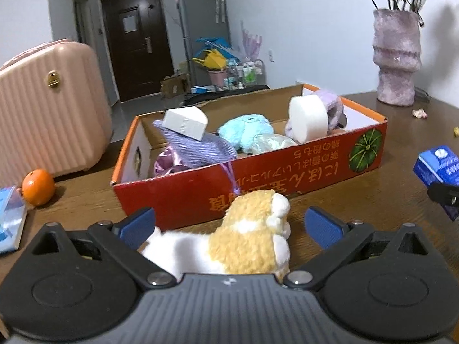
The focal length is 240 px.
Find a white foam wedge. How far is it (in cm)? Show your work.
Pixel: (185, 122)
Opposite edges: (166, 111), (206, 127)
Apparent span = √((206 − 166)² + (127 − 111)²) = 43 px
True span ≈ 4.5 cm
Distance = focal length × true span / apparent span = 240 × 4.5 / 43 = 25.1 cm
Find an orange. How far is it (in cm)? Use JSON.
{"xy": [38, 187], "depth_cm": 29.1}
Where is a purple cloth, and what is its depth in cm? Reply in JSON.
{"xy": [197, 148], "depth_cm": 24.6}
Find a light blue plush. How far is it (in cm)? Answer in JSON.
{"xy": [245, 130], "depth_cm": 37.6}
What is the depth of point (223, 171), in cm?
22.1
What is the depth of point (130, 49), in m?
4.040
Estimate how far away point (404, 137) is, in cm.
35.2
